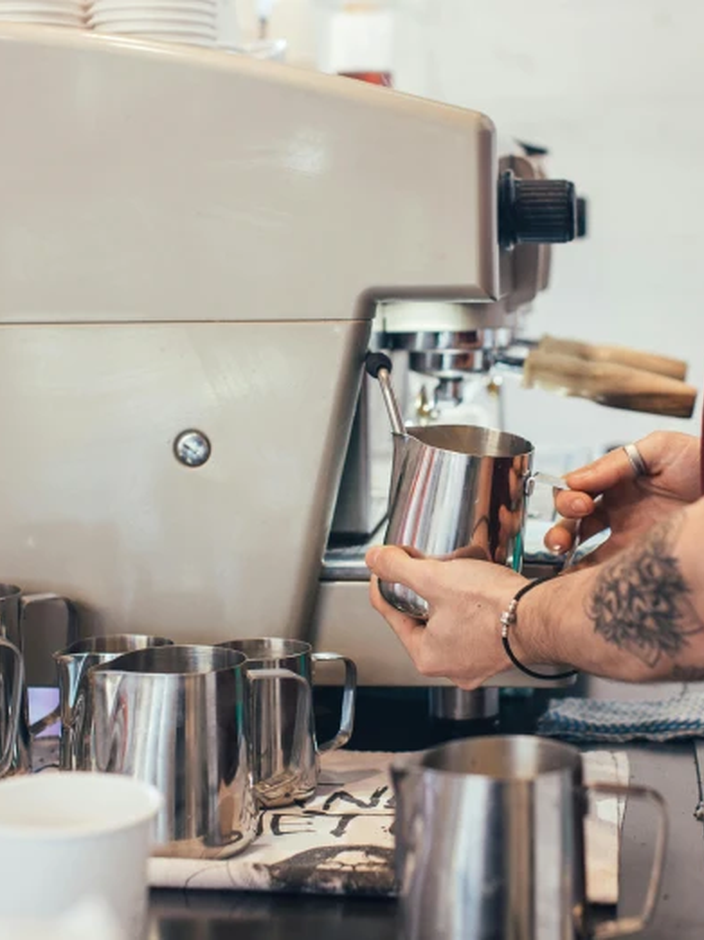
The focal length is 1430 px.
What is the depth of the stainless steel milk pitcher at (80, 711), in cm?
99.2
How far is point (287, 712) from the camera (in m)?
1.034
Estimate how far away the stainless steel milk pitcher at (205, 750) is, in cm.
90.7
